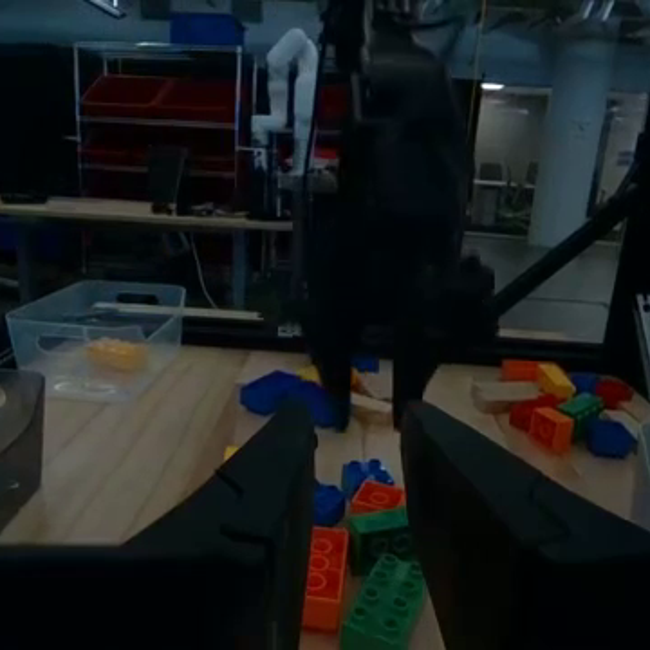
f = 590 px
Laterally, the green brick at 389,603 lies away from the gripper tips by 3.2 cm to the right.
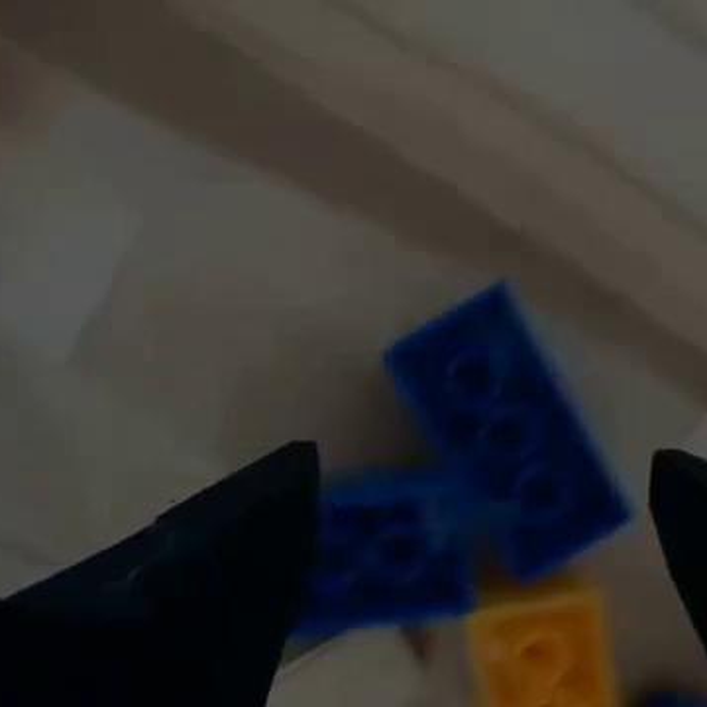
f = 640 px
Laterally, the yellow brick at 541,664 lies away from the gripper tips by 1.6 cm to the right.
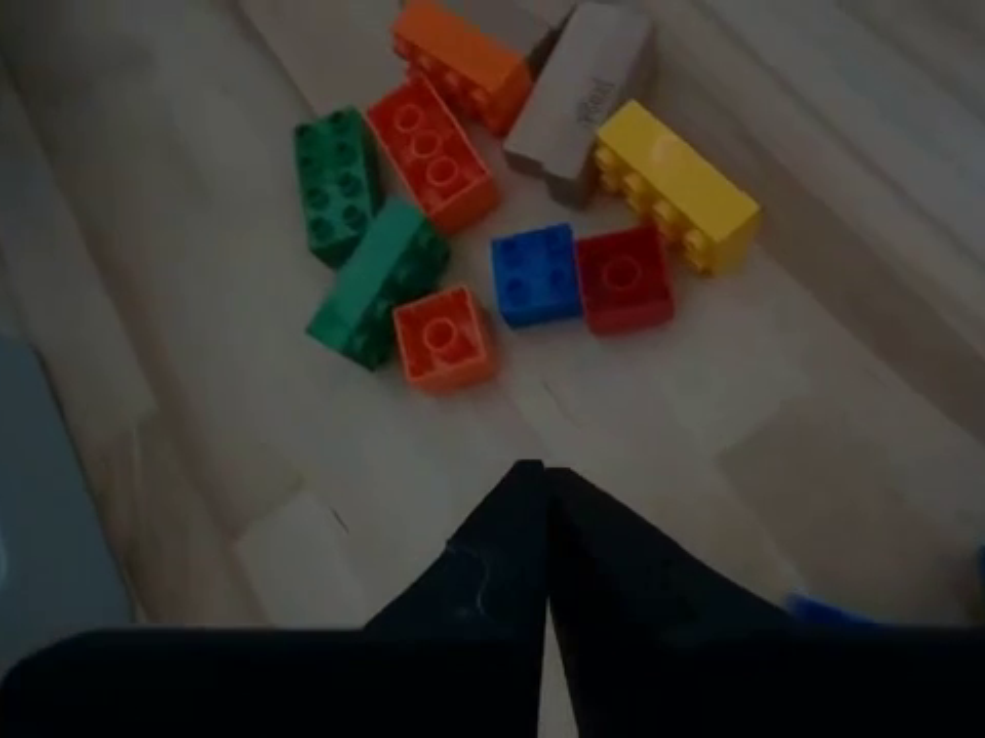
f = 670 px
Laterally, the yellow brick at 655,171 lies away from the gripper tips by 5.0 cm to the right.
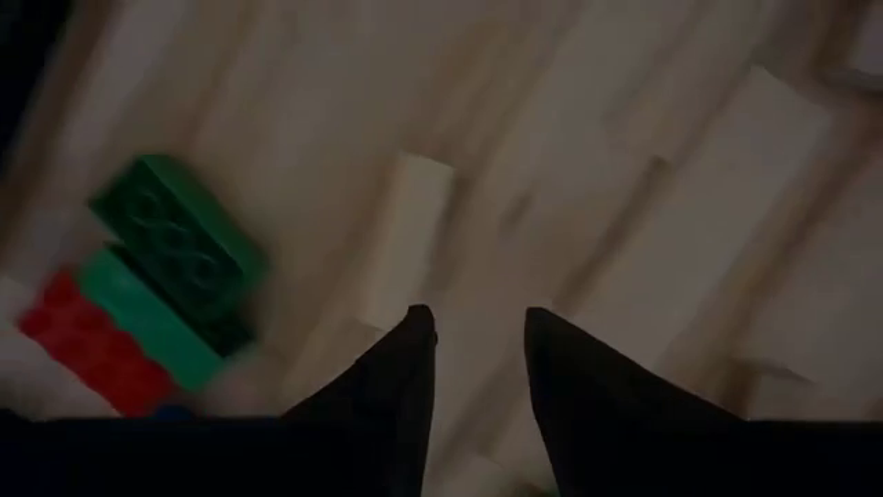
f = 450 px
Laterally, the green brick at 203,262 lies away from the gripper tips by 10.8 cm to the left.
